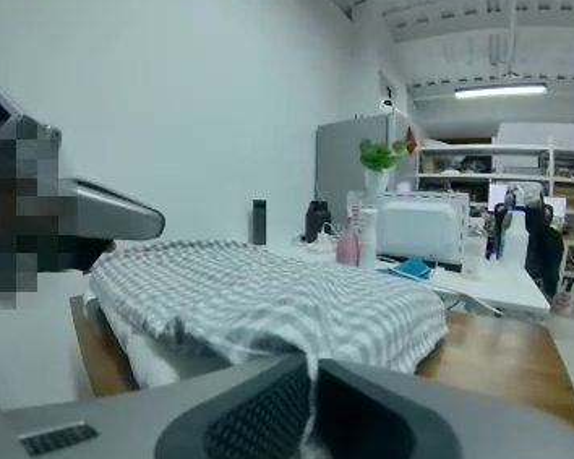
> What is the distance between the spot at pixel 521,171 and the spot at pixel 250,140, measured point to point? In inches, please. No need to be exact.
191 in.
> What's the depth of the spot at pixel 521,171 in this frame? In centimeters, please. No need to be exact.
321 cm.
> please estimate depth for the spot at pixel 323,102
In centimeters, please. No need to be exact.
164 cm.
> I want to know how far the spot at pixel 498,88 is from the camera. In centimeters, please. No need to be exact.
210 cm.
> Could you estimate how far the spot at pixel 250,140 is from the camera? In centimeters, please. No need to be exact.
122 cm.
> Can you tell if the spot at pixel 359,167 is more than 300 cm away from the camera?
No.
